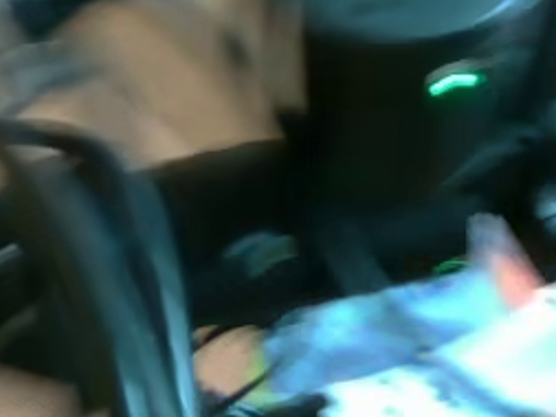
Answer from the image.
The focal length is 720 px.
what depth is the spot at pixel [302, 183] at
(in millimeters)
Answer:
Around 193 mm.
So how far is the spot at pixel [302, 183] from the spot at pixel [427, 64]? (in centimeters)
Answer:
Around 5.6 cm.
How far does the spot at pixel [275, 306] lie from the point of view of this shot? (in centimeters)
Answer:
Around 20.4 cm.
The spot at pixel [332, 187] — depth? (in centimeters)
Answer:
Around 18.4 cm.
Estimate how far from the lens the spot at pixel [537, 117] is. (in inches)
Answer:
Around 7.8 in.
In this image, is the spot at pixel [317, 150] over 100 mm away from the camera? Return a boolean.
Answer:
True
